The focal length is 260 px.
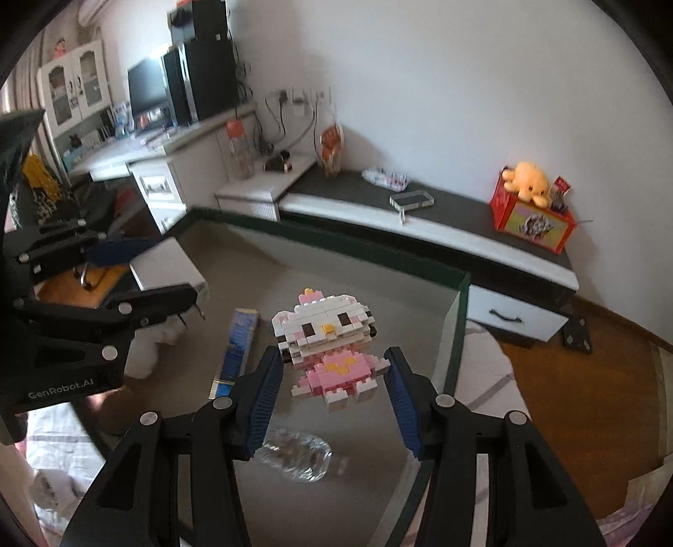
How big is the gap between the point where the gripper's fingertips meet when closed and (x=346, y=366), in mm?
34

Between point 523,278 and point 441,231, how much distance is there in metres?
0.345

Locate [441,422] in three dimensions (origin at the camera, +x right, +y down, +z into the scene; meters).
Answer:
(0.035, 0.042, 0.068)

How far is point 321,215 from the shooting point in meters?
0.851

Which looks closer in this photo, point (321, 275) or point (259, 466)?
point (259, 466)

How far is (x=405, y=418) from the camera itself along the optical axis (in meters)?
0.080

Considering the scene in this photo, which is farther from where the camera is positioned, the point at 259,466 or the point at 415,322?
the point at 415,322

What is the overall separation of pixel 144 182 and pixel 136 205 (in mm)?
1340

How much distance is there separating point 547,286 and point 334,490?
99.9cm

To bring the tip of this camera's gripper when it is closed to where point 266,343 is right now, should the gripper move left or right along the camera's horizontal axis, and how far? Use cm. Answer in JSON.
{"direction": "left", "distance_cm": 5.1}

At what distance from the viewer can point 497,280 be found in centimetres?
76.2

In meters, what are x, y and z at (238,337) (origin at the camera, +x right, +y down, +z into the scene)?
(-0.068, 0.036, 0.181)

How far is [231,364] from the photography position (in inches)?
6.55

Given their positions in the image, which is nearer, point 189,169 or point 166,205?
point 189,169

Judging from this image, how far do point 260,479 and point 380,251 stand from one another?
18.4cm

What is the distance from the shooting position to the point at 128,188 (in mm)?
1552

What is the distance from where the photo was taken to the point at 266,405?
87 millimetres

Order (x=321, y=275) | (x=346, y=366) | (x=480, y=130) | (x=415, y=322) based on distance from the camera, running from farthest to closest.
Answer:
(x=480, y=130) → (x=321, y=275) → (x=415, y=322) → (x=346, y=366)

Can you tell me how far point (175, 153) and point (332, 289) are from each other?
832 millimetres

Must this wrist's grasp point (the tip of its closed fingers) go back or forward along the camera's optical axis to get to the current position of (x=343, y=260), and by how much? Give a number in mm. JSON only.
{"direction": "forward", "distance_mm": 84}

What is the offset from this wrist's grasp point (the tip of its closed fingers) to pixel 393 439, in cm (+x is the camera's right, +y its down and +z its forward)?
(4.0, 6.2, 1.6)

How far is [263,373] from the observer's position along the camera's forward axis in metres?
0.094

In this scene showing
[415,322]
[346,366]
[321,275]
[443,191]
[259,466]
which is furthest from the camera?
[443,191]

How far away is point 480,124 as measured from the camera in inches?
27.47

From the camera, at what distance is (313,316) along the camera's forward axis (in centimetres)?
10.8

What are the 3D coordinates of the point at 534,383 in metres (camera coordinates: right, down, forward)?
(0.861, 0.400, 0.789)

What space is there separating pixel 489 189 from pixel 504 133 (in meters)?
0.259
